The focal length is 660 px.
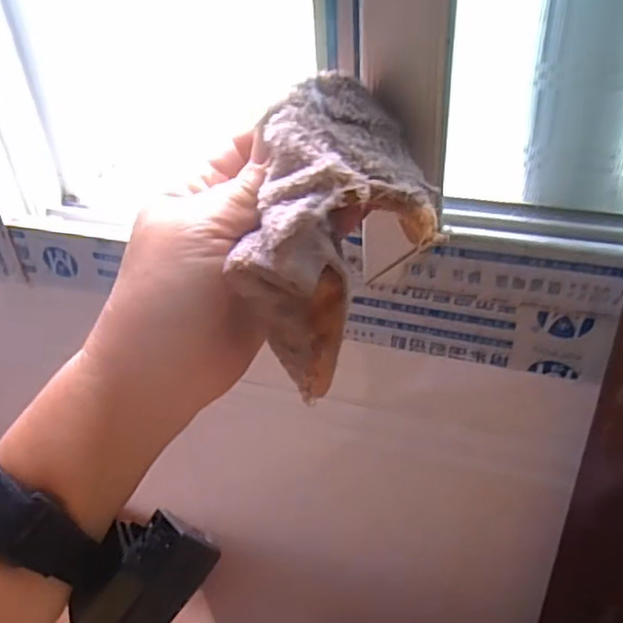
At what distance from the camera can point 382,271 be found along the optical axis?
0.36m

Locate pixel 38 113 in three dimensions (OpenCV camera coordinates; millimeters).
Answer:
(-203, -147, 493)

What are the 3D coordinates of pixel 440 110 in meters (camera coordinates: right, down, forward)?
(0.060, -0.093, 0.306)

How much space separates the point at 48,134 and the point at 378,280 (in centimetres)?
29.6

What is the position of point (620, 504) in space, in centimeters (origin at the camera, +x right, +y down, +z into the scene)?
(14.3, 8.9, 30.5)

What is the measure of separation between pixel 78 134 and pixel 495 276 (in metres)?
0.35

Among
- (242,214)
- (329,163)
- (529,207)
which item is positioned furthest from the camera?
(529,207)

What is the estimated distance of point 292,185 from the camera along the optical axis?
253 mm

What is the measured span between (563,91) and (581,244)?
0.07 m

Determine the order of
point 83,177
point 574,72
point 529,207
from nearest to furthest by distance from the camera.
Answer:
point 574,72 < point 529,207 < point 83,177

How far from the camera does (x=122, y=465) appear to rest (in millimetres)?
275

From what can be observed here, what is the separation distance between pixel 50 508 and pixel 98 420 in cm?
3.8

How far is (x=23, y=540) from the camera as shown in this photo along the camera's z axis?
0.830ft

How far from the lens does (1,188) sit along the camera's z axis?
0.47 meters

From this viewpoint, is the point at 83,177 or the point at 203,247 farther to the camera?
the point at 83,177

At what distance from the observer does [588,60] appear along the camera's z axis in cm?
30.1

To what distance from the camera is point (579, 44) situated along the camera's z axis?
11.72 inches

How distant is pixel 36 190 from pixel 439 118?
332mm

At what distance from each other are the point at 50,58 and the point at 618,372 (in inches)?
17.24

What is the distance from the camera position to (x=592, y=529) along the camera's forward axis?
0.32 m

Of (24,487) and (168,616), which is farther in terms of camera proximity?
(168,616)

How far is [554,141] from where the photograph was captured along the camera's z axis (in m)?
0.32
